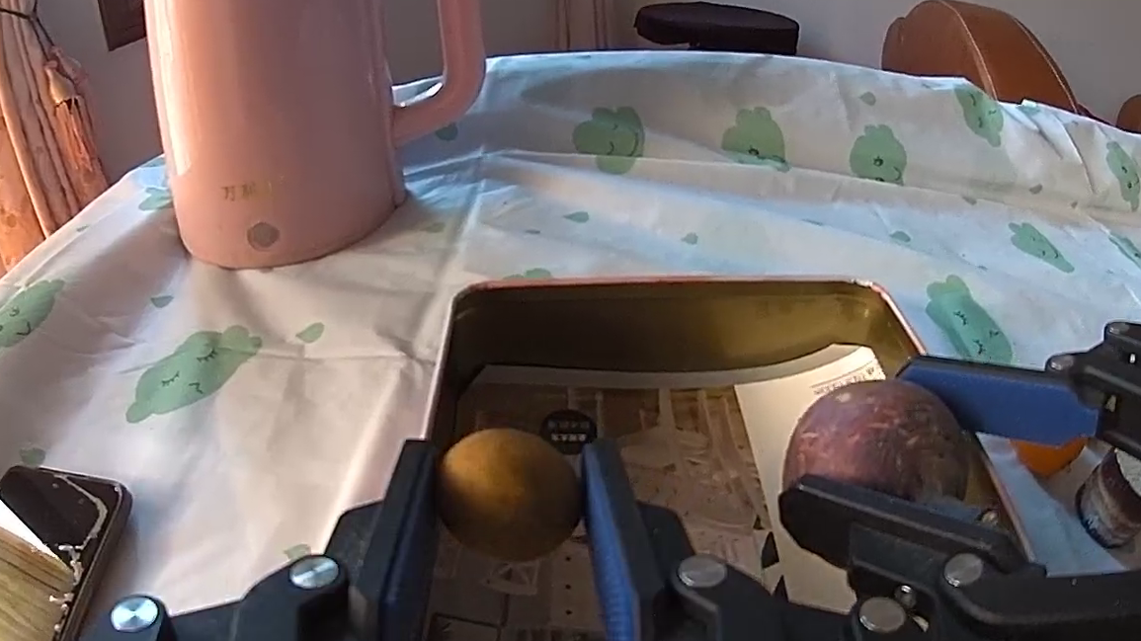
Input: Judging by the image, how wide do you think the small tan fruit is? Reply in plain English.
Output: roughly 2.8 centimetres
Input: Determine the distance from the pink kettle @ (296,65) to the small tan fruit @ (507,492). Reply in plain English.
Output: It's about 24.2 centimetres.
Input: Which of the two, the tin tray or the small tan fruit, is further from the camera? Reply in plain English.
Output: The tin tray, by depth.
